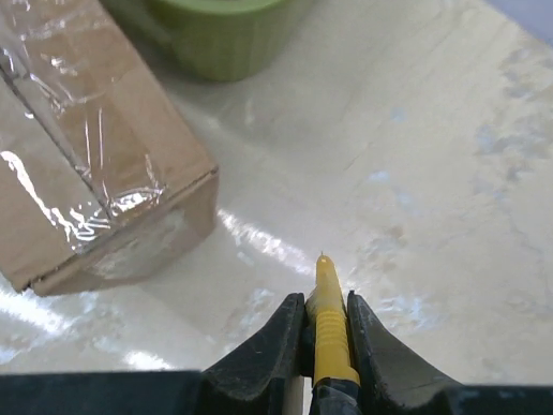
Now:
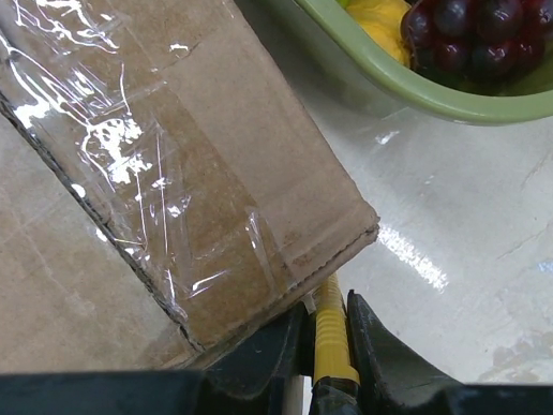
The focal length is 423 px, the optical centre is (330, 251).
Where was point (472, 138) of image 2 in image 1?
[294, 91]
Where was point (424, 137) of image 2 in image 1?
[258, 96]
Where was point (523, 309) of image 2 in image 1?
[369, 212]
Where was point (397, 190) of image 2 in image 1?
[246, 137]
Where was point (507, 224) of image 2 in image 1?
[338, 149]
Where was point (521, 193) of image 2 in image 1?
[342, 125]
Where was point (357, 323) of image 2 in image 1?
on the gripper
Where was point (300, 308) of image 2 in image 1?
on the gripper
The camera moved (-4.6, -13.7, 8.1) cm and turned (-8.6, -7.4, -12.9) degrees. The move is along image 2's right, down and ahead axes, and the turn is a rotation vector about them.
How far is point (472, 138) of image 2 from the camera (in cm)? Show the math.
Same point in image 1: (294, 91)
Lens distortion: small
Without the rotation = (294, 91) rotated by (8.6, 7.4, 12.9) degrees = (395, 15)
Parallax in y = 15 − 138 = -123 px
Pixels from centre = 15 − 251 = -236 px
Depth = (focal length × move down − pixels from centre × move ahead) / parallax = (423 × (-13.7) − (-236) × 8.1) / (-123) = (-5795.1 − (-1911.6)) / (-123) = -3883.5 / (-123) = 31.6 cm
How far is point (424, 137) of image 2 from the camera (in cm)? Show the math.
Same point in image 1: (258, 96)
Lens distortion: small
Without the rotation = (258, 96) rotated by (8.6, 7.4, 12.9) degrees = (356, 14)
Parallax in y = 14 − 137 = -123 px
Pixels from centre = 14 − 251 = -237 px
Depth = (focal length × move down − pixels from centre × move ahead) / parallax = (423 × (-13.7) − (-237) × 8.1) / (-123) = (-5795.1 − (-1919.7)) / (-123) = -3875.4 / (-123) = 31.5 cm
